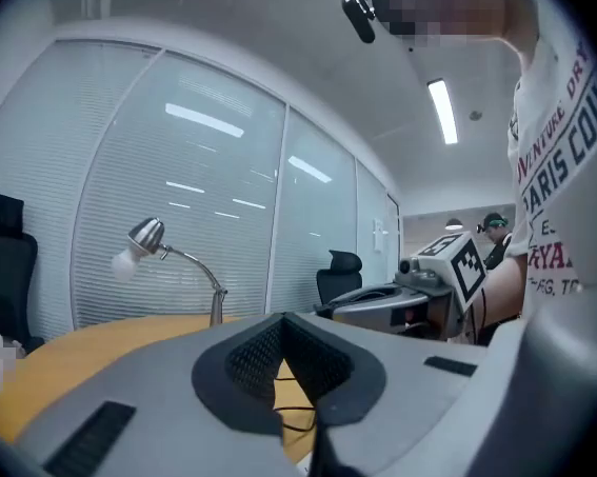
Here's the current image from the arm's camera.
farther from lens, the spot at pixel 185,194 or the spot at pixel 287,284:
The spot at pixel 287,284.
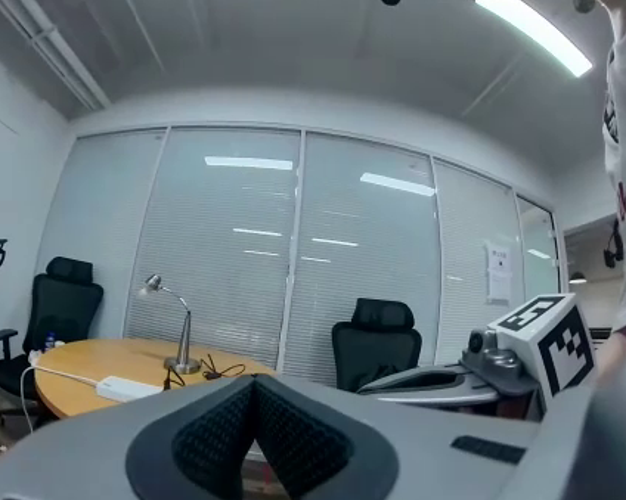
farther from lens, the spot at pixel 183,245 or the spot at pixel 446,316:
The spot at pixel 446,316.
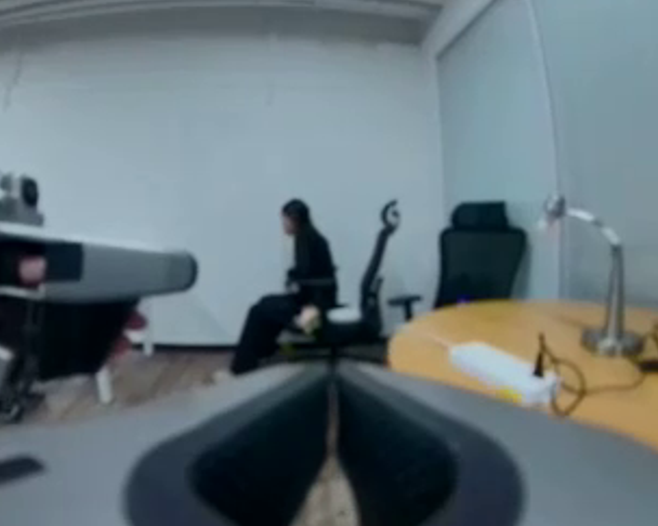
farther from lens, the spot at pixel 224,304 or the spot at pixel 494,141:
The spot at pixel 224,304.
